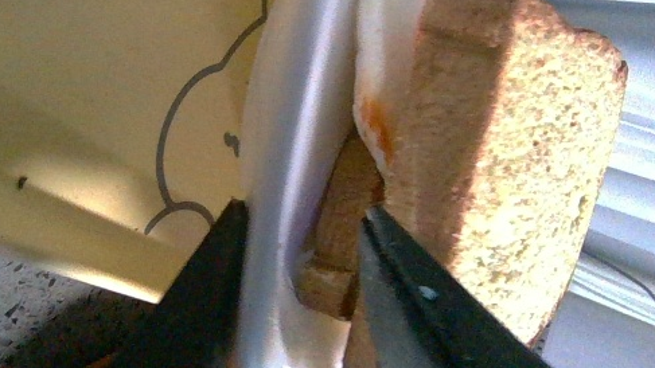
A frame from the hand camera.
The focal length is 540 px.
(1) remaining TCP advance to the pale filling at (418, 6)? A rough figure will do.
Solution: The pale filling at (418, 6) is 0.03m ahead.
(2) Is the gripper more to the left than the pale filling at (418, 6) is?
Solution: Yes.
